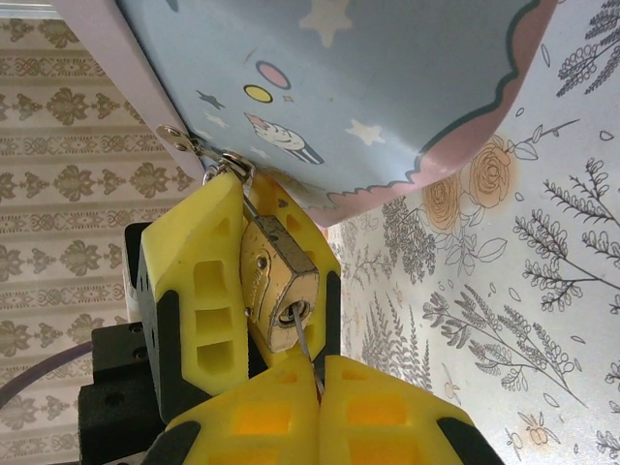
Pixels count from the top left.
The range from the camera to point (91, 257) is 0.715 metres.
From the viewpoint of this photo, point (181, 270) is 0.100 metres away.
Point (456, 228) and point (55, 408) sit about 0.848 metres from each other.
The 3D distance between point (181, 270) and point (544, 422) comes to 0.133 metres.
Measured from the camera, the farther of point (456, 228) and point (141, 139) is point (141, 139).
